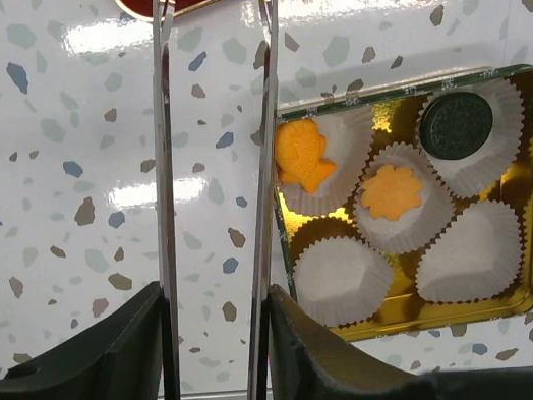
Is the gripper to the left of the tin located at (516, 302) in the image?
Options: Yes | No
Yes
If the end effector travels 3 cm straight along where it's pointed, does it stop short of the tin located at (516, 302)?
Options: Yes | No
Yes
